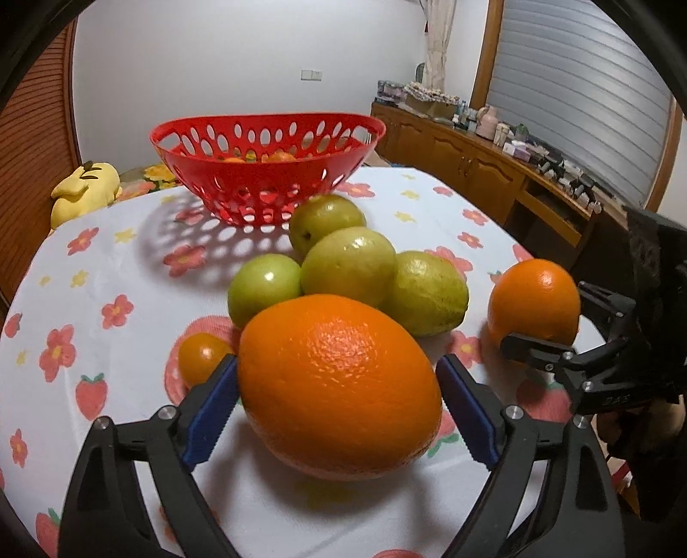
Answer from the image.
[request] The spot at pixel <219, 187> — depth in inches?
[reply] 7.1in
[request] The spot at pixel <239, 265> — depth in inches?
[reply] 8.4in
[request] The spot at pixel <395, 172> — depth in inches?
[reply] 16.9in
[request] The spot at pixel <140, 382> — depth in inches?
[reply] 4.9in
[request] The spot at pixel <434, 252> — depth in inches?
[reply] 10.5in
